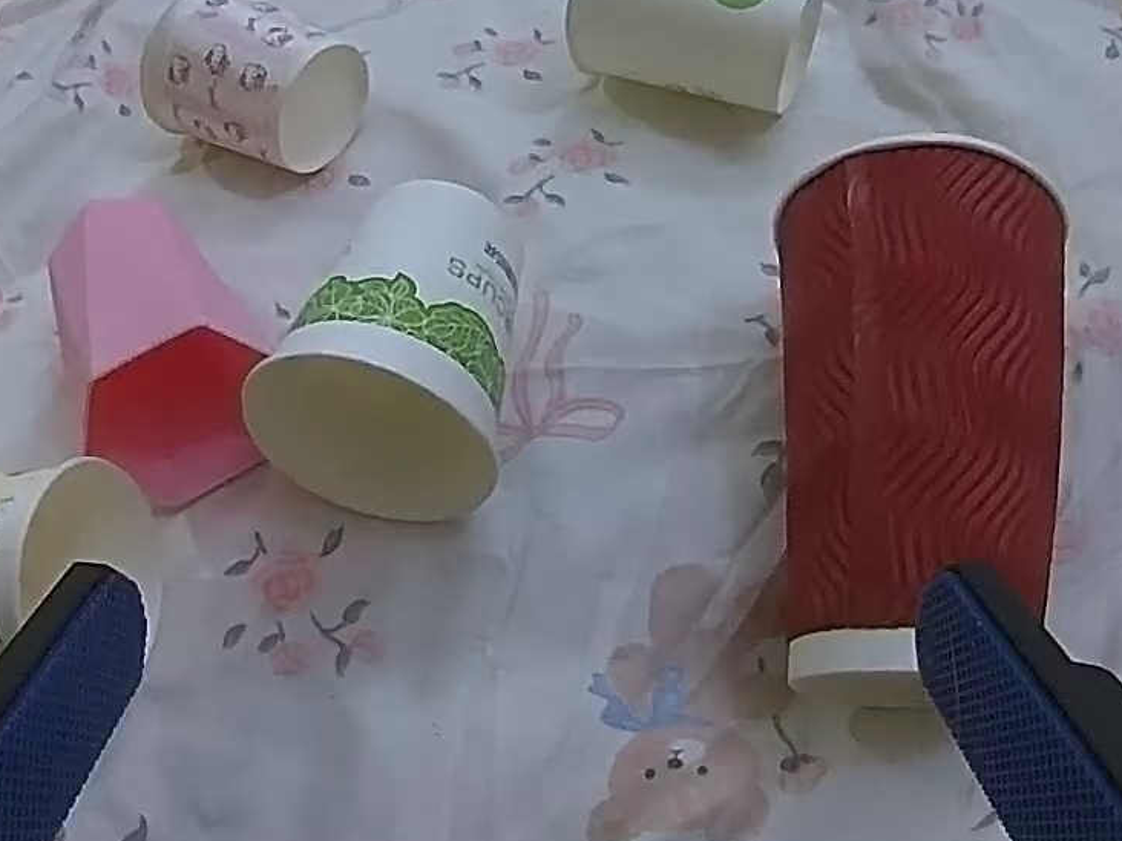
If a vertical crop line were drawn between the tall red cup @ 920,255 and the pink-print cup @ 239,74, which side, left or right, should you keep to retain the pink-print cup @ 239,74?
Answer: Left
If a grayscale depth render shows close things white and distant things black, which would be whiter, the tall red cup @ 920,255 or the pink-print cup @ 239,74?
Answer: The tall red cup
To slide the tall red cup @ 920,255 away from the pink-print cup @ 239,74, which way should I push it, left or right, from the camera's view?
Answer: Right
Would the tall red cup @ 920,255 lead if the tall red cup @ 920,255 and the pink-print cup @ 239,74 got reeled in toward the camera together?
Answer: Yes
